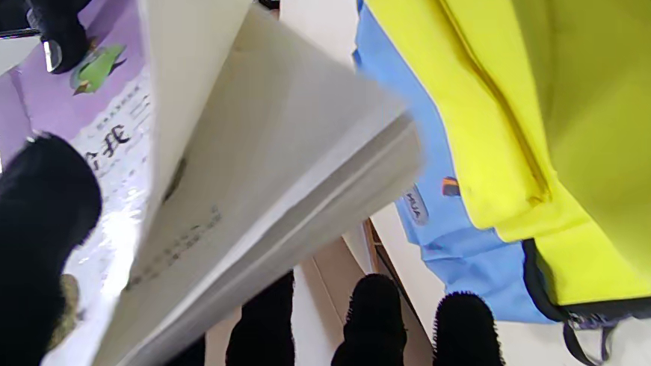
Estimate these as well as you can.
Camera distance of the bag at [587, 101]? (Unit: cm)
About 24.3 cm
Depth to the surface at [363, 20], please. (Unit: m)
About 0.422 m
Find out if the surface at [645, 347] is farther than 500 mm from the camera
No
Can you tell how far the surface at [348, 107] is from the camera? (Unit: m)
About 0.131 m
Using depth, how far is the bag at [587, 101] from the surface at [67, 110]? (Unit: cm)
About 27.2 cm
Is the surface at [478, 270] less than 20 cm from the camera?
No
